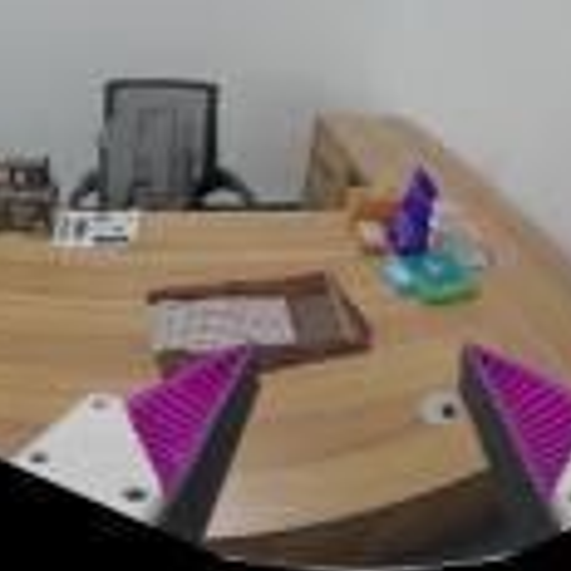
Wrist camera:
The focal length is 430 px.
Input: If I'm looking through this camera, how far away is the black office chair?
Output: 55.5 inches
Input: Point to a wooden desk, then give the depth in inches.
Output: (110, 376), 24.4 inches
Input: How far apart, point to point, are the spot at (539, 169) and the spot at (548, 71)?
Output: 13.0 inches
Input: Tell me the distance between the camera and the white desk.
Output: I'd need a view that shows the white desk, and this one doesn't.
